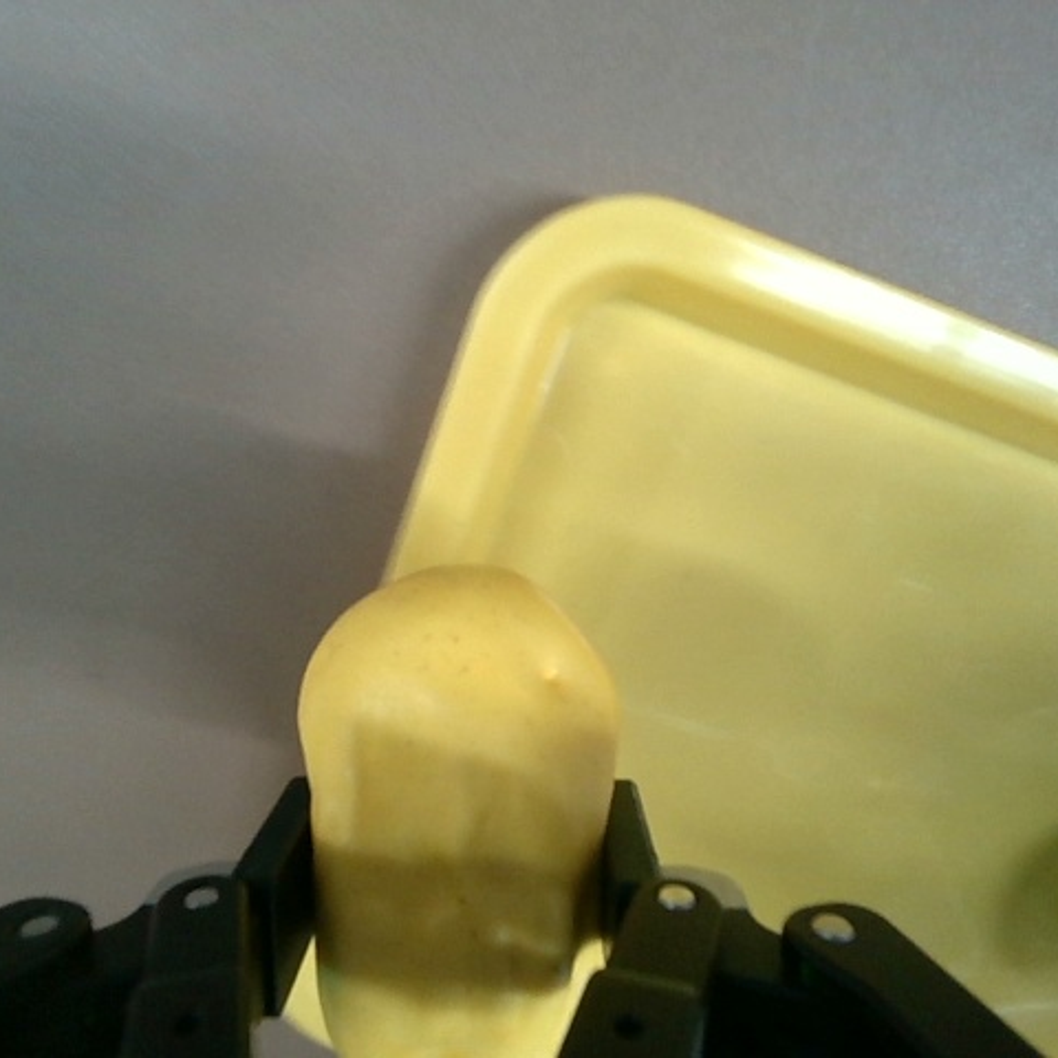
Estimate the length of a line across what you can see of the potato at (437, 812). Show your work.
True size: about 4.7 cm
Opposite edges: (311, 812), (609, 812)
Apparent size = 609 - 311 = 298 px
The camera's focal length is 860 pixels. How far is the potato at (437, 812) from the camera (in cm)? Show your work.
Distance from the camera = focal length * true size / apparent size = 860 * 4.7 / 298 = 13.6 cm
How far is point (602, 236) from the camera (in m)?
0.191
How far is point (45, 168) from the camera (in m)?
0.200
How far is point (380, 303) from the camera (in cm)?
20.9
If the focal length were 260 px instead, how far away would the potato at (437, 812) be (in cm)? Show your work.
Distance from the camera = focal length * true size / apparent size = 260 * 4.7 / 298 = 4.1 cm
